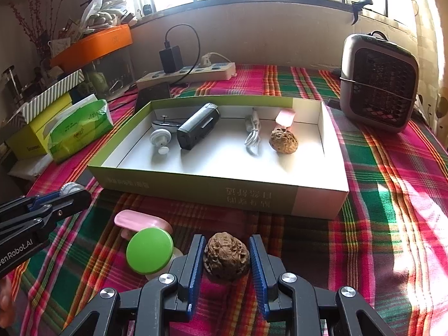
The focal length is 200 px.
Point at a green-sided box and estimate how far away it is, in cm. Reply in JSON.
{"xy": [277, 174], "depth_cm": 18.2}
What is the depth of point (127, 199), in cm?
18.6
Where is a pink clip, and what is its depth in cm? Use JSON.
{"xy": [132, 222], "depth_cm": 13.9}
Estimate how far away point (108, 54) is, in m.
0.392
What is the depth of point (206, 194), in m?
0.157
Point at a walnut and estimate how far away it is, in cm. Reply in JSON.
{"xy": [282, 140], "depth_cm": 18.1}
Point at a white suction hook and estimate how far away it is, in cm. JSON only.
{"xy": [160, 138], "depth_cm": 21.8}
